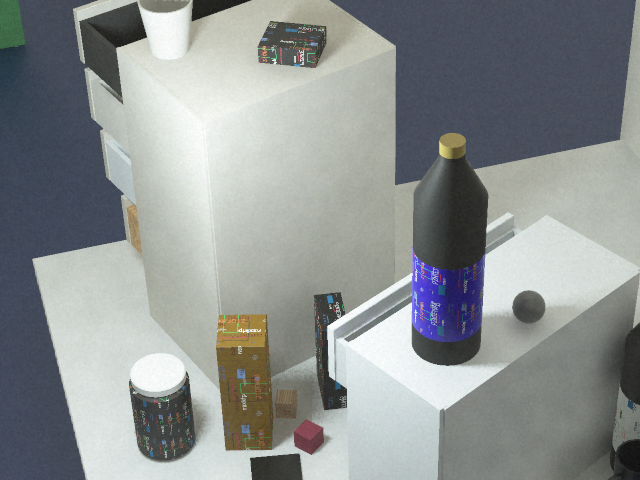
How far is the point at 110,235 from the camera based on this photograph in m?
3.825

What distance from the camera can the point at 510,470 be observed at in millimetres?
2033

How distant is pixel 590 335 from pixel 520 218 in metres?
0.677

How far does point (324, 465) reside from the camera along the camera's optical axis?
222.1 centimetres

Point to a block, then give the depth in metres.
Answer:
(308,437), 2.223 metres

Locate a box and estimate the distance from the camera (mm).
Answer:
(292, 44), 2121 mm

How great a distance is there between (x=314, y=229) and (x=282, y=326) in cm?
17.1

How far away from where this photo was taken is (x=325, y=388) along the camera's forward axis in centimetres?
228.2

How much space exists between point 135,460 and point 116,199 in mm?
1777

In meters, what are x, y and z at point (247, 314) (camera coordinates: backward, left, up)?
(-2.265, 0.108, -0.111)

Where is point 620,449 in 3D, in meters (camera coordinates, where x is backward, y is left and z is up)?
(-2.104, -0.416, -0.290)

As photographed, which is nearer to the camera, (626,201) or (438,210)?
(438,210)

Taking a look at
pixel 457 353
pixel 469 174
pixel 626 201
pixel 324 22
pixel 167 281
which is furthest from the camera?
pixel 626 201

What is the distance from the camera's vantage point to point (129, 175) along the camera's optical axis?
236.0cm

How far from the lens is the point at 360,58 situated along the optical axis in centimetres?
214.0

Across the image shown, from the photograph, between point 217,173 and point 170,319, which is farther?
point 170,319

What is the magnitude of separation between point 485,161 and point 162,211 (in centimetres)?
189.6

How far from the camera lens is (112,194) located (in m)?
3.962

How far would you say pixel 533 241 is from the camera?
2090 mm
